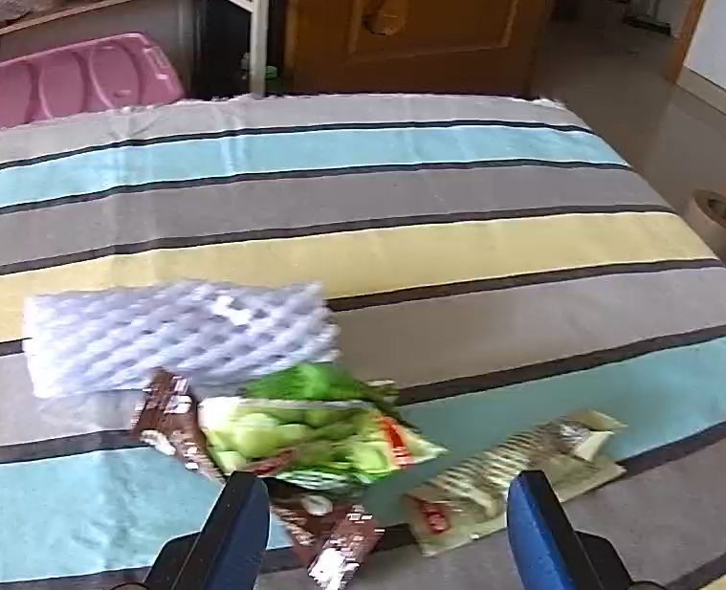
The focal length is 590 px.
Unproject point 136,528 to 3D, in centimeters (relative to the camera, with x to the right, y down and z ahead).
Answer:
(-7.2, 7.2, 16.4)

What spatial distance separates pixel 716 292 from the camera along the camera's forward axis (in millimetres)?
284

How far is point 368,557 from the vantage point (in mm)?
167

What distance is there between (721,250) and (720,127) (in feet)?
4.80

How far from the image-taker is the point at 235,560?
0.09 meters

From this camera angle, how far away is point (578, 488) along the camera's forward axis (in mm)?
187

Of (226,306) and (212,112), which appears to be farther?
(212,112)

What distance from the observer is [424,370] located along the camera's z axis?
0.23 metres

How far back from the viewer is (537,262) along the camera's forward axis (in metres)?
0.28

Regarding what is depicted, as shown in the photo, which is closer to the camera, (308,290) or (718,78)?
(308,290)

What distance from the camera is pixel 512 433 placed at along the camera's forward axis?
206mm

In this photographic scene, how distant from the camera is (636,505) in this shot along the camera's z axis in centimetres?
18.6

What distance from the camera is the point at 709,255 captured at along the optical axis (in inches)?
12.21

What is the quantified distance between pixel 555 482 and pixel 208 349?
0.12 metres

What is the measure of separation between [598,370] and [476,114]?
23.0 centimetres

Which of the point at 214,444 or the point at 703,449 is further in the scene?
the point at 703,449

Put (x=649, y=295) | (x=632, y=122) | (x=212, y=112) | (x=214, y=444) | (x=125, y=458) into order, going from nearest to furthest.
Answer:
(x=214, y=444), (x=125, y=458), (x=649, y=295), (x=212, y=112), (x=632, y=122)

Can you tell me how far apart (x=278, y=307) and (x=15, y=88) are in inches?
34.93

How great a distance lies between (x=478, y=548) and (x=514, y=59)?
1.58 metres

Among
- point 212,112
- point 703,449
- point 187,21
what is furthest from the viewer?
point 187,21

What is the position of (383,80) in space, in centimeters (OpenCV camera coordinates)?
(4.3, -50.2, 131.3)

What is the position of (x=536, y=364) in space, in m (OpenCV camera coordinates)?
(0.071, 0.028, 0.232)

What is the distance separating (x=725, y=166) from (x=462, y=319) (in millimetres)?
1887
